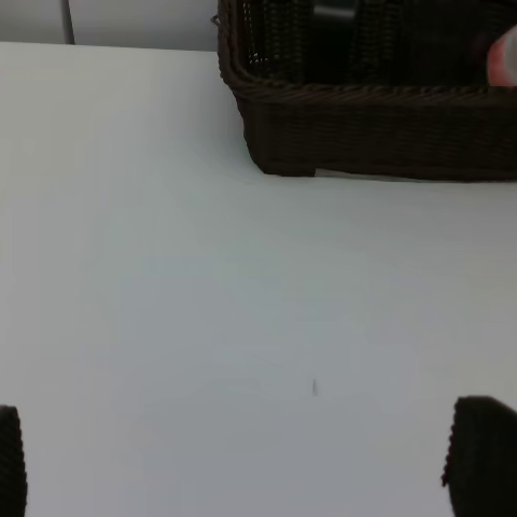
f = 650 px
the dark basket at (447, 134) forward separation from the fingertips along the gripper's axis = 382 millimetres.
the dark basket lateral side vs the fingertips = Right.
